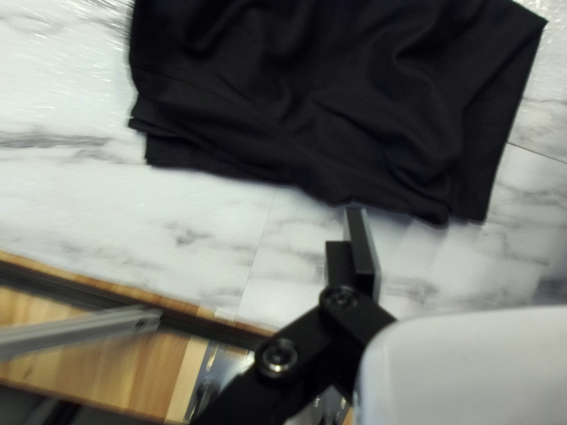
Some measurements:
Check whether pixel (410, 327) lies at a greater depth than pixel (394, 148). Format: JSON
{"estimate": false}
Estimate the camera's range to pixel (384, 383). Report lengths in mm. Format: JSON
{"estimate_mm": 68}
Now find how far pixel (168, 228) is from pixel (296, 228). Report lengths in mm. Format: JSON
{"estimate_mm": 134}
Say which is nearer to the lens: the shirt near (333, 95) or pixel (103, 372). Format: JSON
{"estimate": "shirt near (333, 95)"}
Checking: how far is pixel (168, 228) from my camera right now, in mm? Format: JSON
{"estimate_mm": 440}
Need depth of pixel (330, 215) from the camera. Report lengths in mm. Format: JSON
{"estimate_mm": 432}
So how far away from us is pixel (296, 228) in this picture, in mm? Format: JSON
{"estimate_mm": 437}
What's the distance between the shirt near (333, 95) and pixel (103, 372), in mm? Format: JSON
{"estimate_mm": 414}
